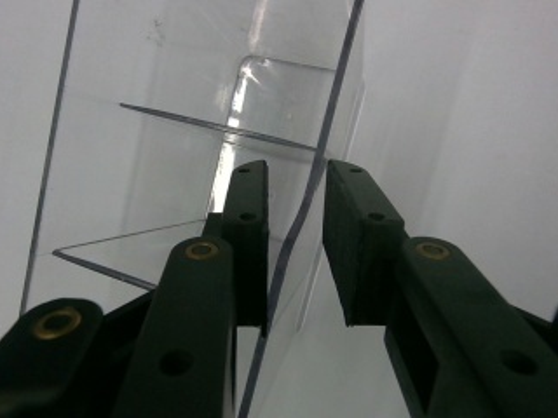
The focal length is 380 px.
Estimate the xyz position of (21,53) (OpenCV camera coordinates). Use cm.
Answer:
(-15.0, -9.1, 21.5)

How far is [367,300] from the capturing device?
0.09m

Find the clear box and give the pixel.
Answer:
[163,131]

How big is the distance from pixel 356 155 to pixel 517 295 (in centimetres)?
9.2

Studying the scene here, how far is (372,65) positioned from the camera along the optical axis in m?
0.17

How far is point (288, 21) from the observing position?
179 mm

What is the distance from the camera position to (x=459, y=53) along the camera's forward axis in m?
0.16

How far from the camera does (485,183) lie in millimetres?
165

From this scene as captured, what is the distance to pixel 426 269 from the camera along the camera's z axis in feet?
0.23

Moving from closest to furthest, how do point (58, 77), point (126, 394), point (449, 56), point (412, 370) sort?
point (126, 394) < point (412, 370) < point (449, 56) < point (58, 77)

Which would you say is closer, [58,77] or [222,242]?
[222,242]

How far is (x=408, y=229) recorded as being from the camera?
0.17 meters

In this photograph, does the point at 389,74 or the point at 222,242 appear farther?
the point at 389,74

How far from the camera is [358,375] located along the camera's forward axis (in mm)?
186

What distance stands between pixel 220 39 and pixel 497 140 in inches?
5.37

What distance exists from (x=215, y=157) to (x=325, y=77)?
0.07m

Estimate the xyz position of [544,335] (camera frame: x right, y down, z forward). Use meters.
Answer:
(0.047, 0.022, 0.067)

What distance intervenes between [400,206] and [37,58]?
0.709ft
